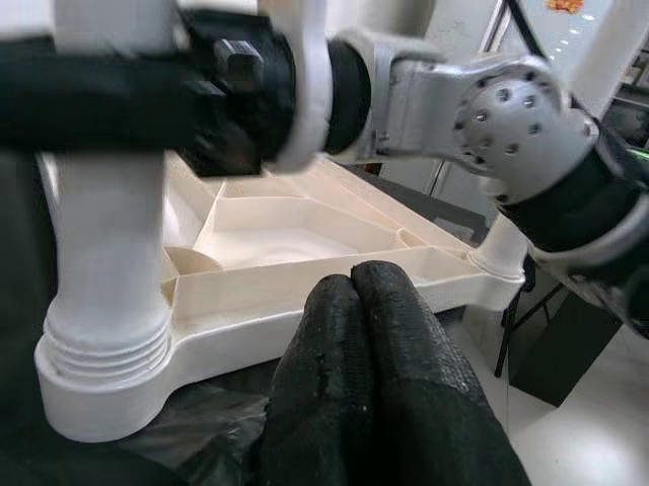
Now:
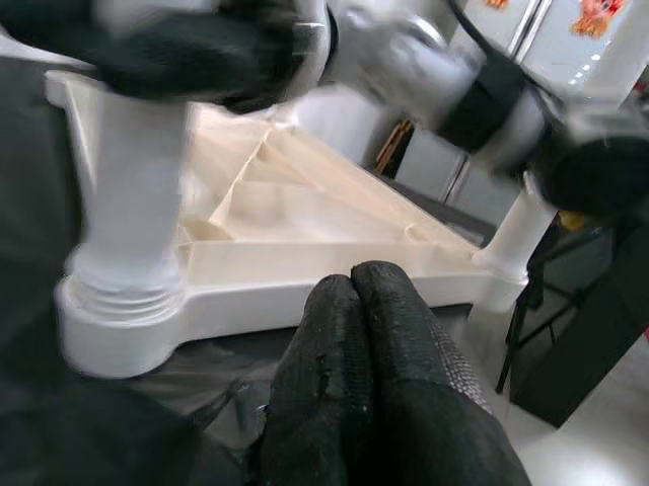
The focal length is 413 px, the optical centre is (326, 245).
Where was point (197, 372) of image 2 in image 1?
[195, 421]
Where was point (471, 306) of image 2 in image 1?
[468, 307]
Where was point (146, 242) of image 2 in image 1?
[128, 296]
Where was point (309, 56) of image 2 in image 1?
moved
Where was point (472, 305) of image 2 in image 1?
[469, 306]
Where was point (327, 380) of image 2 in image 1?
on the gripper
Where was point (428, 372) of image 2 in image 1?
on the gripper
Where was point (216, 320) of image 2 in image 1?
[211, 363]
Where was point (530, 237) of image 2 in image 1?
hidden
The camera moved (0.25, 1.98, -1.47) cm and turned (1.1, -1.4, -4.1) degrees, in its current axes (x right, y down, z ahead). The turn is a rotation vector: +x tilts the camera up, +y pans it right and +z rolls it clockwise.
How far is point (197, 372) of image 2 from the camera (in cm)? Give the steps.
Same point in image 1: (195, 421)
Lens distortion: small
Without the rotation = (195, 421) rotated by (-1.1, 1.4, 4.1) degrees = (193, 420)
Parallax in y = 420 − 372 = 48 px
Pixels from centre = 420 − 245 = 175 px
Depth = (focal length × move down − pixels from centre × move ahead) / parallax = (413 × 1.98 − 175 × (-1.47)) / 48 = (817.74 − (-257.25)) / 48 = 1074.99 / 48 = 22.4 cm
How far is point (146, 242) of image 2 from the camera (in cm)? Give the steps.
Same point in image 1: (128, 296)
Lens distortion: small
Without the rotation = (128, 296) rotated by (-1.1, 1.4, 4.1) degrees = (136, 290)
Parallax in y = 290 − 242 = 48 px
Pixels from centre = 290 − 245 = 45 px
Depth = (focal length × move down − pixels from centre × move ahead) / parallax = (413 × 1.98 − 45 × (-1.47)) / 48 = (817.74 − (-66.15)) / 48 = 883.89 / 48 = 18.4 cm
